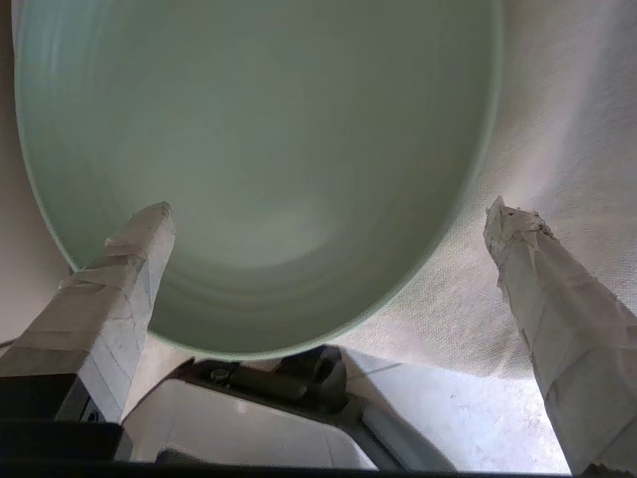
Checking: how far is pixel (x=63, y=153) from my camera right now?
From the viewpoint of this photo, pixel (x=63, y=153) is 185 mm away.
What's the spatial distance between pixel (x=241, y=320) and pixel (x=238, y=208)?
Going straight from pixel (x=241, y=320) to pixel (x=238, y=208) covers 46 mm.
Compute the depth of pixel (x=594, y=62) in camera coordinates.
The picture puts pixel (x=594, y=62) at a depth of 113 mm.
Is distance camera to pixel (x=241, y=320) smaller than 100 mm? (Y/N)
N
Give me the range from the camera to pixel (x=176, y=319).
From the lens, pixel (x=176, y=319) is about 174 mm away.
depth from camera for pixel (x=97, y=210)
The depth of pixel (x=97, y=210) is 187 mm.
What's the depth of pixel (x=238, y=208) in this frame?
Seen from the camera, pixel (x=238, y=208) lies at a depth of 174 mm.
